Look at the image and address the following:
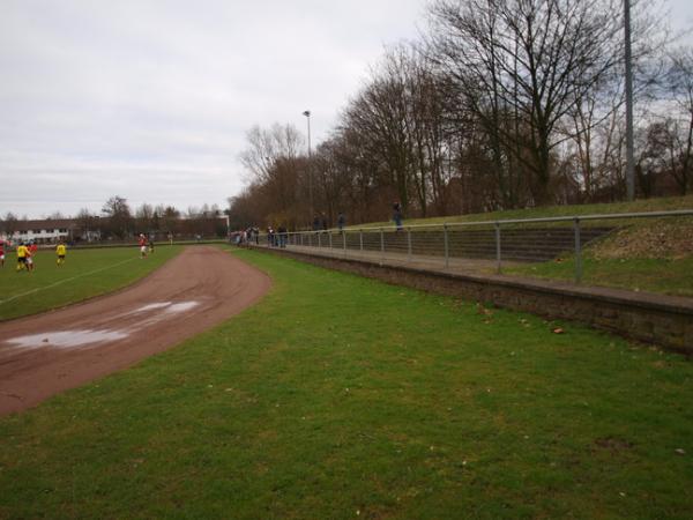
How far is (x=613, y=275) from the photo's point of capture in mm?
8102

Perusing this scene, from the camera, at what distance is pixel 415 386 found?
476 centimetres

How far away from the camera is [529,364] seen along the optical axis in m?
5.22

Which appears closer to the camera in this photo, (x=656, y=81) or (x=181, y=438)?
(x=181, y=438)

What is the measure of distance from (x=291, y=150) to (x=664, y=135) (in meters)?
42.5

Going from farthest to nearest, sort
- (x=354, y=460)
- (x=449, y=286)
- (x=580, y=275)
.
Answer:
(x=449, y=286) → (x=580, y=275) → (x=354, y=460)

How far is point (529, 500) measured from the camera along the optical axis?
275 cm

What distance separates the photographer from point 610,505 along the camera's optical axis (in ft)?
8.77

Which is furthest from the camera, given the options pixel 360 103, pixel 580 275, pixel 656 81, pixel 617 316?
pixel 360 103

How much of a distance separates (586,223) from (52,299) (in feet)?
53.0

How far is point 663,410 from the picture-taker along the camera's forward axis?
12.4ft

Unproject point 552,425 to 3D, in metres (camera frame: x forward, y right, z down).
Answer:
(3.67, 1.68, 1.35)

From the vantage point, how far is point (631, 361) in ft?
16.6

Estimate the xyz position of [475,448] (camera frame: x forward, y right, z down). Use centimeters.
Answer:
(338, 96, 141)

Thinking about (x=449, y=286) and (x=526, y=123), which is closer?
(x=449, y=286)

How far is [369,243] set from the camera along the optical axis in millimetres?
17578

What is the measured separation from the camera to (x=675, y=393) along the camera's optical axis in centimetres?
413

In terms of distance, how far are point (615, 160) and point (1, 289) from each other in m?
39.8

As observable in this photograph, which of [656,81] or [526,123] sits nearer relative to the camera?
[656,81]

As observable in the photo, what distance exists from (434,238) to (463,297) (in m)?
3.15

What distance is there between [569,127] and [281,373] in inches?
1300

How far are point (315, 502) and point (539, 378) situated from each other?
9.61 ft

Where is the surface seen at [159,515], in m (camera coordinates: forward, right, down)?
(2.80, -1.16, 1.59)
